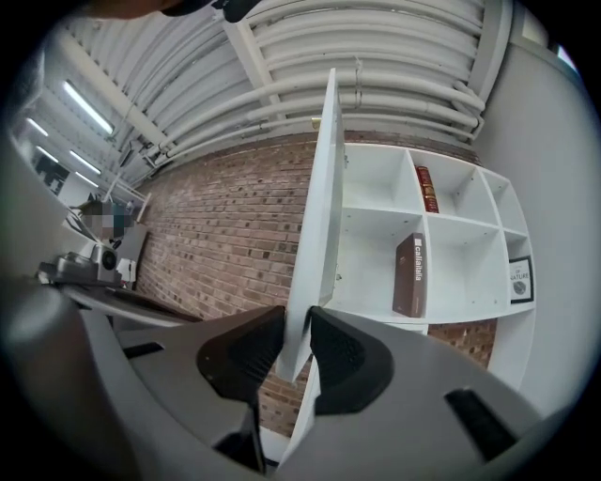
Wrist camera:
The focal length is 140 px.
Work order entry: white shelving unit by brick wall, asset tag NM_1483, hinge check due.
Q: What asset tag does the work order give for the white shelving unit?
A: NM_1483
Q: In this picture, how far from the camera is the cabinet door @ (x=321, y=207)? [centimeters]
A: 12.1 centimetres
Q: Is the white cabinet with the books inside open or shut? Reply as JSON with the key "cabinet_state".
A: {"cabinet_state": "open"}
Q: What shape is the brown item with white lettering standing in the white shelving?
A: It is rectangular, like a book or a flat box.
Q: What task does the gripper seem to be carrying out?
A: It seems to be moving the door of a white cabinet by gripping its edge.
